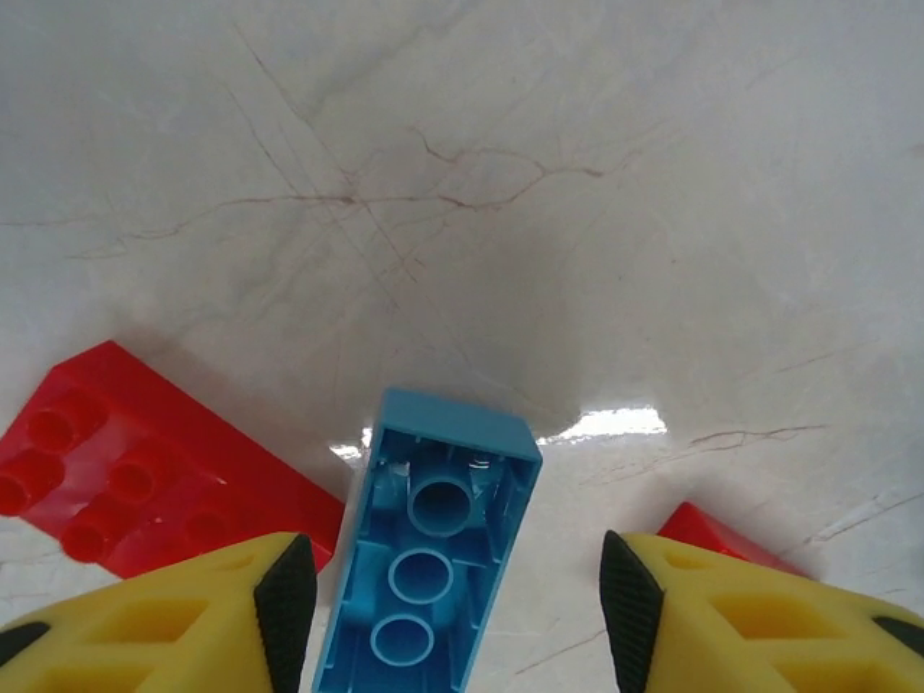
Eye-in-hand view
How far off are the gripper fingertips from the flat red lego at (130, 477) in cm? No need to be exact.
about 6cm
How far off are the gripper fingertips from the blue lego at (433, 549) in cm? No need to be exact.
about 2cm
